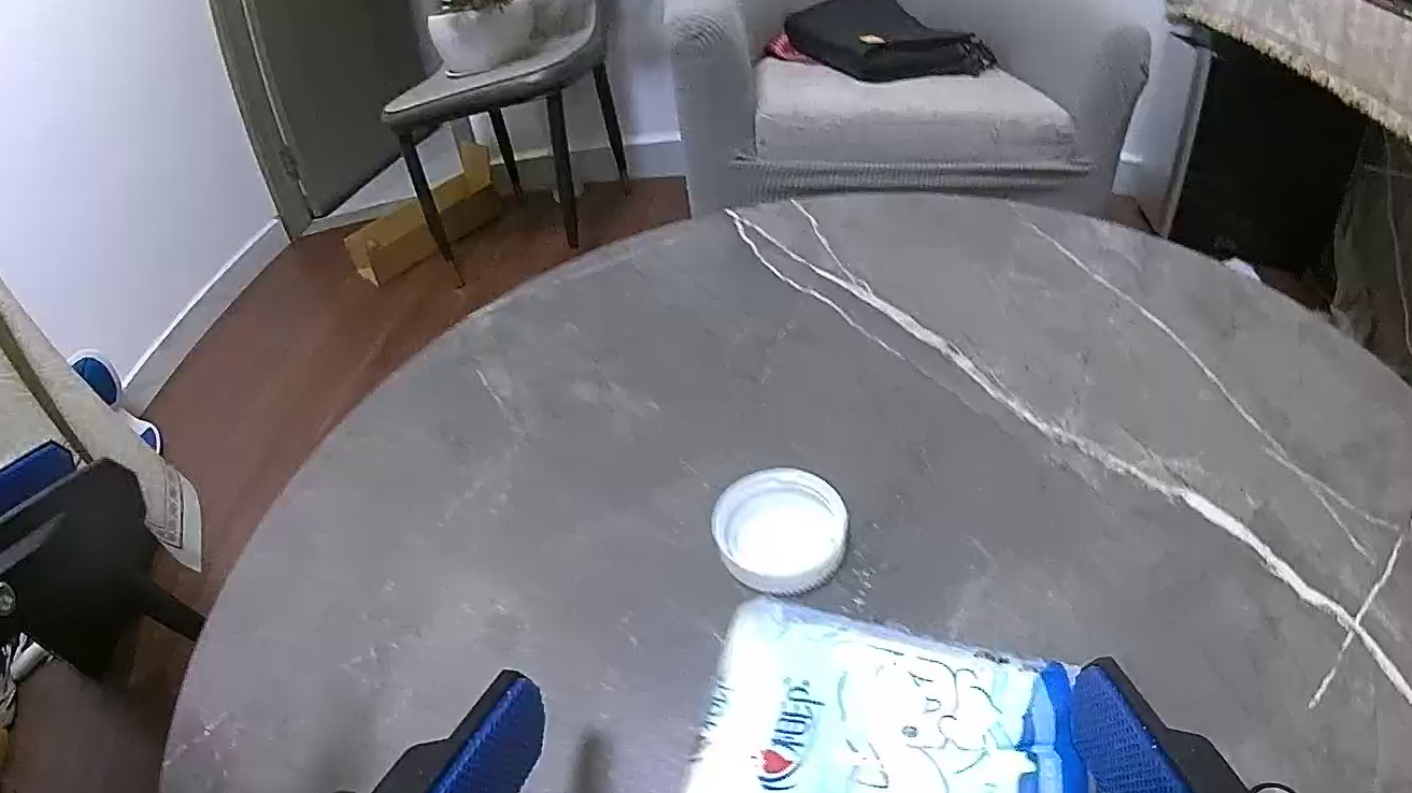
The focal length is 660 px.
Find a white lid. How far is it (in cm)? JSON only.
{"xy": [780, 531], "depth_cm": 15.7}
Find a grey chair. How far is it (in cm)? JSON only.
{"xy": [561, 55], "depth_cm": 97.7}
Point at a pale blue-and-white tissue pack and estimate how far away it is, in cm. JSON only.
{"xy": [888, 781], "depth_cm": 10.3}
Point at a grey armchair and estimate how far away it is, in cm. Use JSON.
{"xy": [914, 125], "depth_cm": 82.6}
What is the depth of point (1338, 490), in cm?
16.6
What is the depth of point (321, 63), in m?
1.47
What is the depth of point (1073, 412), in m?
0.19
